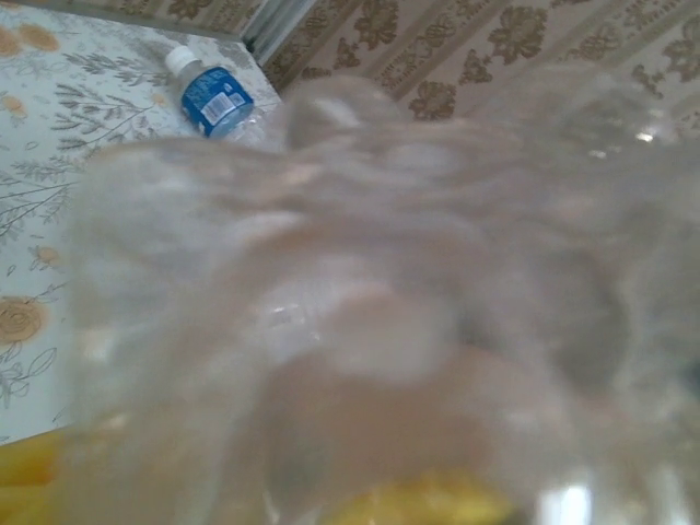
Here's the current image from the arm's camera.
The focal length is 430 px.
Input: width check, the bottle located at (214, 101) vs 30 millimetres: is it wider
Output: Yes.
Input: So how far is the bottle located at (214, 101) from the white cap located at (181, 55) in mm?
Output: About 66 millimetres.
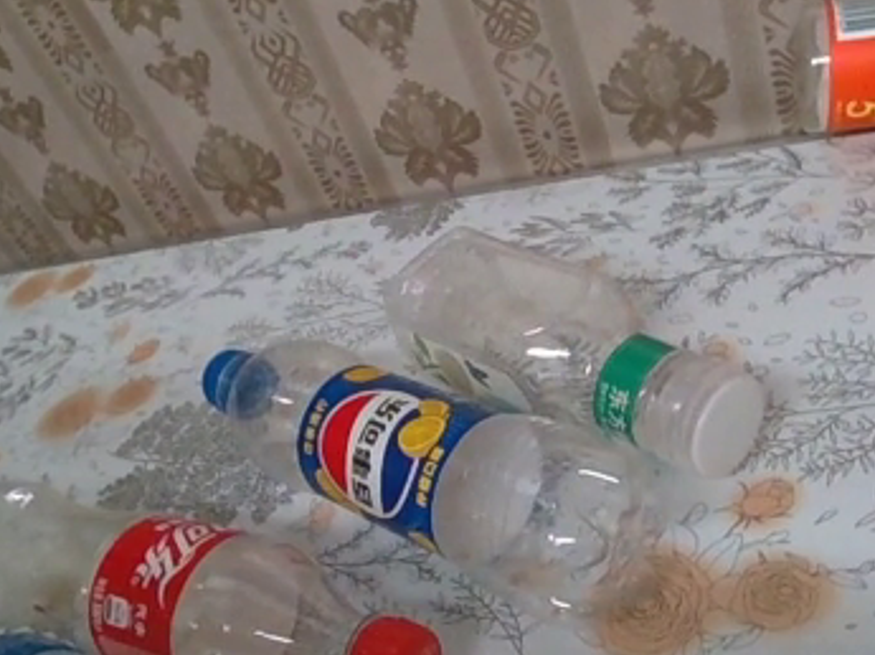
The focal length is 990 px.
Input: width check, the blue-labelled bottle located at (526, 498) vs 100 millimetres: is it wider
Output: No.
